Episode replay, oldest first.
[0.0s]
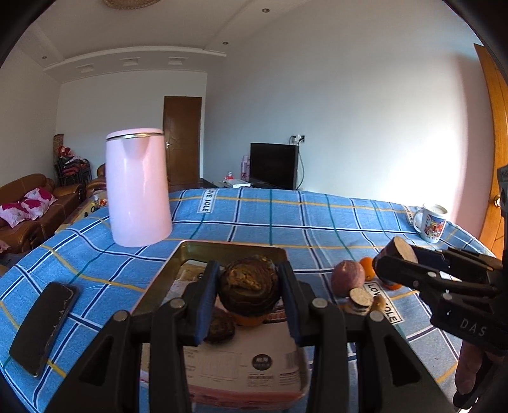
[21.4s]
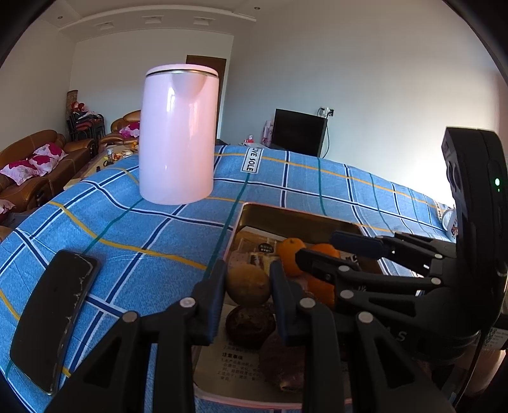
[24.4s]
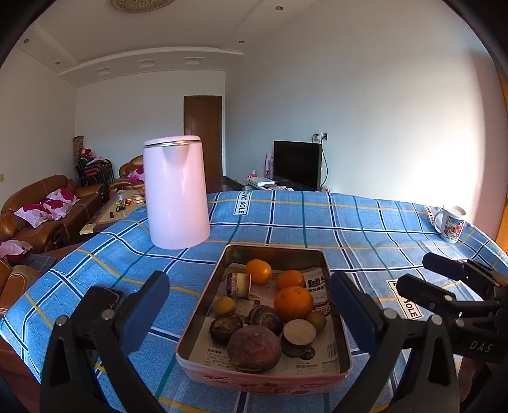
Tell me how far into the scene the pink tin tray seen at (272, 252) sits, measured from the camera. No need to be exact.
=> 29 centimeters.
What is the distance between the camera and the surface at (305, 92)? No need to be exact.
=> 172 centimeters.
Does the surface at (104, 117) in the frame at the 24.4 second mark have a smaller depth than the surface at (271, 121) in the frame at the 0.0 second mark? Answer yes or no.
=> No.
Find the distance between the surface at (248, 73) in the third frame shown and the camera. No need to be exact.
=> 274 centimeters.
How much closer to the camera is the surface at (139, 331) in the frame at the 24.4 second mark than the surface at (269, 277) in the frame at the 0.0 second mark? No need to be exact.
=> 4 centimeters.
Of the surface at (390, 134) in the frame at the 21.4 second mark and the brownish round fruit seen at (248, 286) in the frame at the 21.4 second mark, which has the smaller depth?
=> The brownish round fruit seen at (248, 286) in the frame at the 21.4 second mark.
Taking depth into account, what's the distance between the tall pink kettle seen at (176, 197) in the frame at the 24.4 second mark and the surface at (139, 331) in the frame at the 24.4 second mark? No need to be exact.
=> 30 centimeters.
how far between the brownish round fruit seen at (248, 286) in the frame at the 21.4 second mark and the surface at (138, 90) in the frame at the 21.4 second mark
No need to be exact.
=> 429 centimeters.
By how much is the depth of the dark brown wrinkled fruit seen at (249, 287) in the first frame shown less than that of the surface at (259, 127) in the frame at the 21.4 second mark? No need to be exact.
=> 257 centimeters.
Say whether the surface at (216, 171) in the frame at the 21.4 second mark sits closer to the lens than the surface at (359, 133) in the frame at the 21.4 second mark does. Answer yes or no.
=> Yes.
